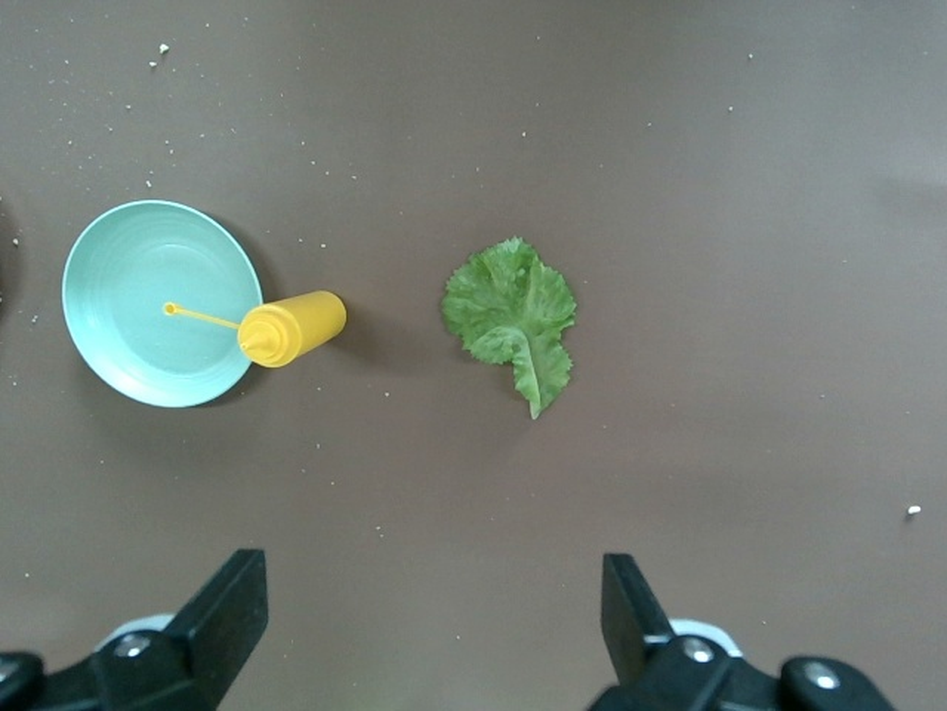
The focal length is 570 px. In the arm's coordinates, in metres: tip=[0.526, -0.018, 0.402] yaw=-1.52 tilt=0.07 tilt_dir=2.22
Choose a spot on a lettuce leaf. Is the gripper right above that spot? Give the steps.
Lettuce leaf: at (508, 304)
Spot straight below the gripper: (486, 358)
Error right in the picture ≈ 0.022 m
Error up in the picture ≈ 0.050 m
Picture right, in the arm's axes = (cos(yaw), sin(yaw)) = (cos(-1.52), sin(-1.52)) = (0.051, -0.999)
Picture up, in the arm's axes = (-sin(yaw), cos(yaw)) = (0.999, 0.051)
Move = error right * picture right + error up * picture up = 0.022 * (0.051, -0.999) + 0.050 * (0.999, 0.051) = (0.051, -0.019) m
New position = tip + move = (0.526, -0.018) + (0.051, -0.019) = (0.577, -0.037) m
Length of the move = sqrt(0.051^2 + (-0.019)^2) = 0.054 m
Lined up (within 0.02 m)? 0.054 >= 0.02, so no
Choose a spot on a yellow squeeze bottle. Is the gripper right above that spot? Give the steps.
Yellow squeeze bottle: at (284, 329)
Spot straight below the gripper: (486, 358)
Error right in the picture ≈ -0.141 m
Error up in the picture ≈ 0.042 m
Picture right, in the arm's axes = (cos(yaw), sin(yaw)) = (cos(-1.52), sin(-1.52)) = (0.051, -0.999)
Picture up, in the arm's axes = (-sin(yaw), cos(yaw)) = (0.999, 0.051)
Move = error right * picture right + error up * picture up = -0.141 * (0.051, -0.999) + 0.042 * (0.999, 0.051) = (0.035, 0.143) m
New position = tip + move = (0.526, -0.018) + (0.035, 0.143) = (0.561, 0.125) m
Length of the move = sqrt(0.035^2 + 0.143^2) = 0.147 m
Lined up (within 0.02 m)? 0.147 >= 0.02, so no
